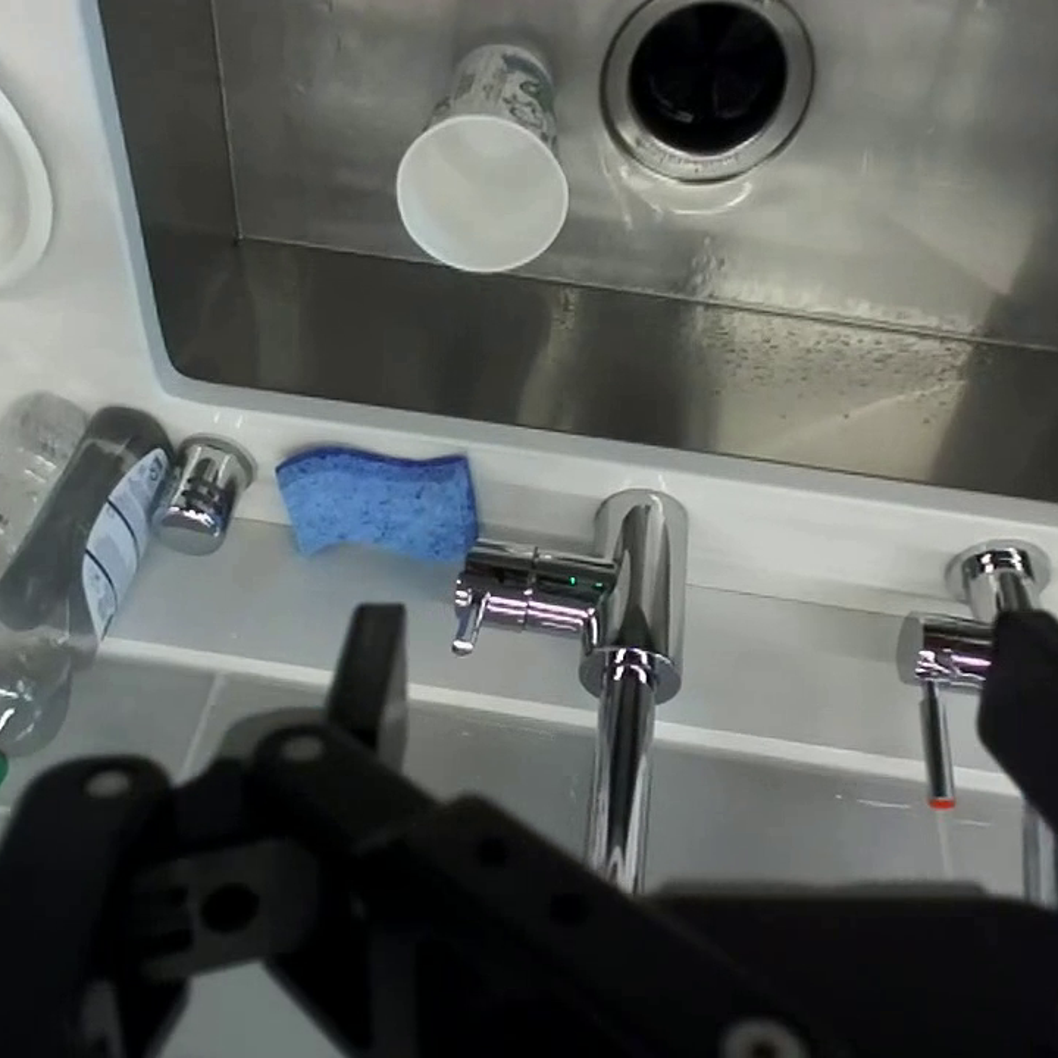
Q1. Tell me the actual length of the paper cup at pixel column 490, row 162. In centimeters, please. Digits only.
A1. 12

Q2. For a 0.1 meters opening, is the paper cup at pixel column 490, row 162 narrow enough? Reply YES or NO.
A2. YES

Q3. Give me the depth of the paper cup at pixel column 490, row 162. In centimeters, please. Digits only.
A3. 55

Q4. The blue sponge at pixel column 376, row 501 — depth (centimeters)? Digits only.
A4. 62

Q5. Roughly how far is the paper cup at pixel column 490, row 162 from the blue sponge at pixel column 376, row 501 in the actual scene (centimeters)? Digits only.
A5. 19

